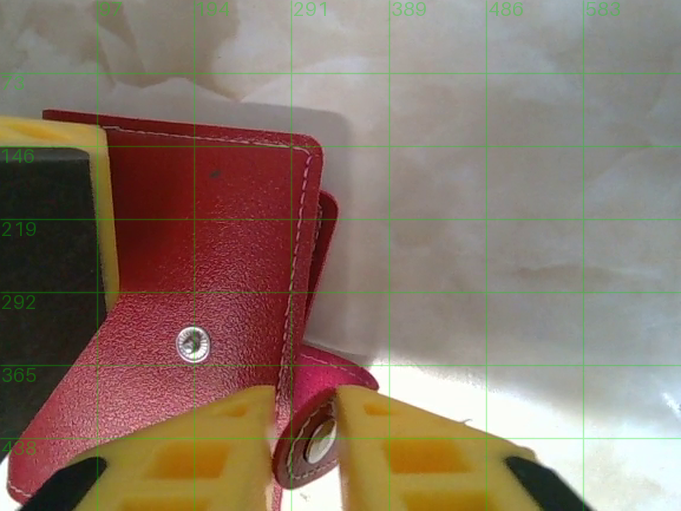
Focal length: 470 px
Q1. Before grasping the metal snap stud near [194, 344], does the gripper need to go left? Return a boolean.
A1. True

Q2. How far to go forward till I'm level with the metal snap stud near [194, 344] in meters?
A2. Roughly 0.024 m

